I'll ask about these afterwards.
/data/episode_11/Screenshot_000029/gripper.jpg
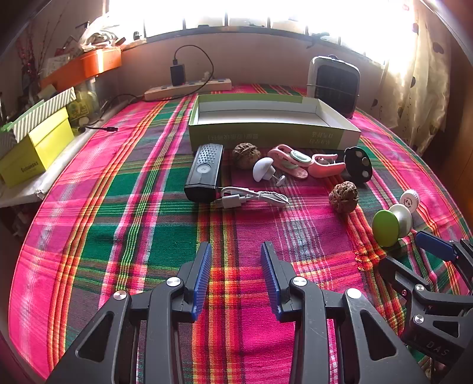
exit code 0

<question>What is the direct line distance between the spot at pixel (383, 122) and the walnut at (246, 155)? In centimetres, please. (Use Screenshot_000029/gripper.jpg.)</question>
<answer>roughly 82.2 cm</answer>
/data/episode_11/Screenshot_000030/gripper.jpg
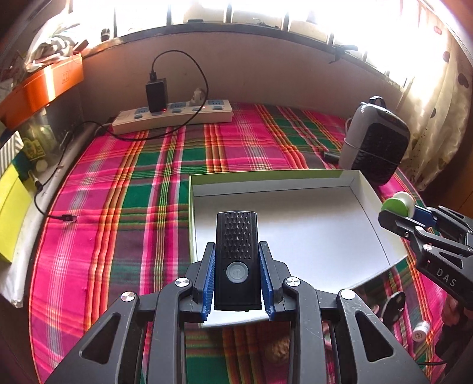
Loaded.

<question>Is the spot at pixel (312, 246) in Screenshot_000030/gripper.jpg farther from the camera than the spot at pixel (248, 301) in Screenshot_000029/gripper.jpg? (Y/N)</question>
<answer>Y</answer>
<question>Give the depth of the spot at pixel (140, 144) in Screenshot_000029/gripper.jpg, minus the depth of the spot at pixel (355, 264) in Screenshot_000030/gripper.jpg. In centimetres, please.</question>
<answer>6.7 cm</answer>
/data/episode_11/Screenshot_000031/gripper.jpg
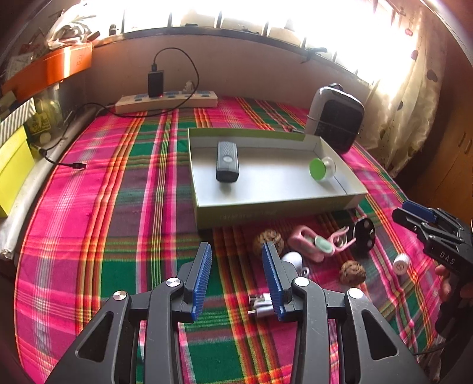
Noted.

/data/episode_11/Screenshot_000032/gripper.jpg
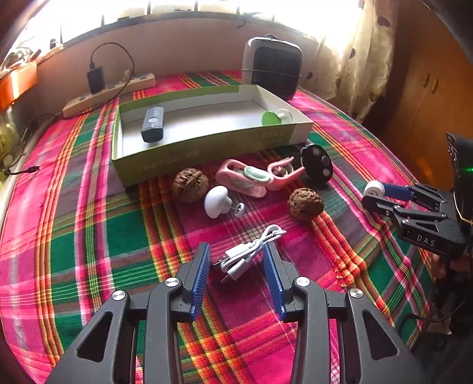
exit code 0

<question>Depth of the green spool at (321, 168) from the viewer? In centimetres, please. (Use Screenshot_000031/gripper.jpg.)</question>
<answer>roughly 25.1 cm</answer>
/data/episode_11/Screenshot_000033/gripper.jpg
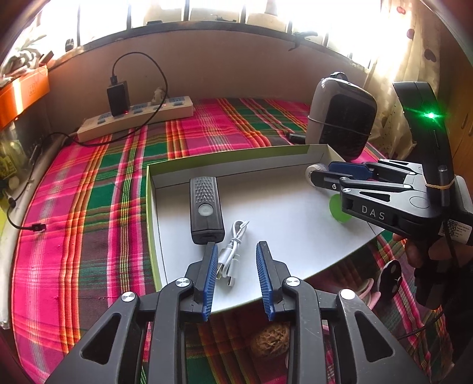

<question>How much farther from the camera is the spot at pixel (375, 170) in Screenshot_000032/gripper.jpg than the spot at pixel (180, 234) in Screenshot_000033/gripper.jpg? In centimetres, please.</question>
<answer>7.4 cm</answer>
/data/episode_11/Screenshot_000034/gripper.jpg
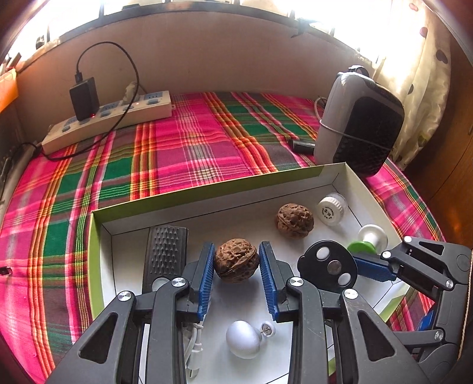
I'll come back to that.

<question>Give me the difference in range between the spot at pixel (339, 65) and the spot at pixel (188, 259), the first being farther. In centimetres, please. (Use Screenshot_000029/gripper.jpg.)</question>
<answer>roughly 12.6 cm</answer>
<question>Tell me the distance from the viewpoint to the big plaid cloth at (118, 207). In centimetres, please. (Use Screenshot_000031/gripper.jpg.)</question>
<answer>roughly 17.5 cm</answer>
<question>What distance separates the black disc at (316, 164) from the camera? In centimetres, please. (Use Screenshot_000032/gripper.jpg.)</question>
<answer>roughly 18.6 cm</answer>
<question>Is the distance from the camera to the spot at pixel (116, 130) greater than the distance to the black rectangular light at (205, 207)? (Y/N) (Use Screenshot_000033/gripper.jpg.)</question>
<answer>Y</answer>
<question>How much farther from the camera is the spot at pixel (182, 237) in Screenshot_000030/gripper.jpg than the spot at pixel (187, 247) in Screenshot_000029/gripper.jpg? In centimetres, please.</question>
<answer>5.0 cm</answer>
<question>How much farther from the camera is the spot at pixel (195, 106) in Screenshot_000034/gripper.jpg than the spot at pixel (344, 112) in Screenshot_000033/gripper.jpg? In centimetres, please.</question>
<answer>8.2 cm</answer>
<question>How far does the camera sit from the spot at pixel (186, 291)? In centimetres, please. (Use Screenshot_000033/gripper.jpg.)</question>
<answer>roughly 7.3 cm</answer>
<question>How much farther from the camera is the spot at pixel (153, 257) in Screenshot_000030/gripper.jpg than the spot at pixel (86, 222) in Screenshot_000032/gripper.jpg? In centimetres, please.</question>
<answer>3.6 cm</answer>
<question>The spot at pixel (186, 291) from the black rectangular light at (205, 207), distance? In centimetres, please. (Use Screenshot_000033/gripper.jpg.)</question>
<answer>roughly 8.9 cm</answer>
